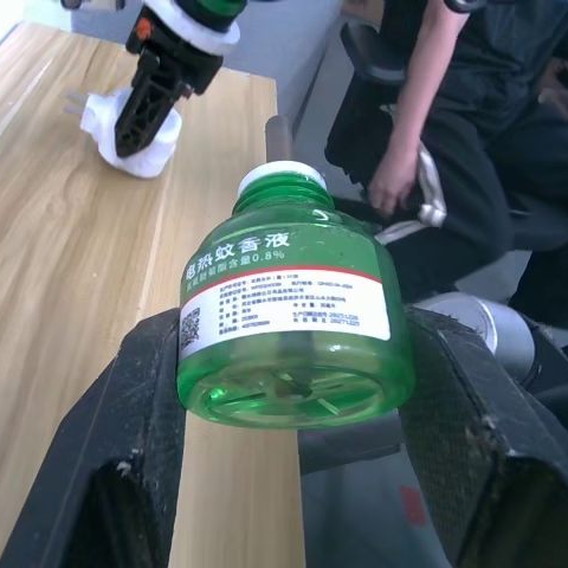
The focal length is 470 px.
### Which is more close to camera, the white cap near (x=285, y=166) or the green bottle?
The green bottle

### Need the green bottle's length.
5.7 cm

### How wide must the gripper open to fit around the green bottle?
3.8 cm

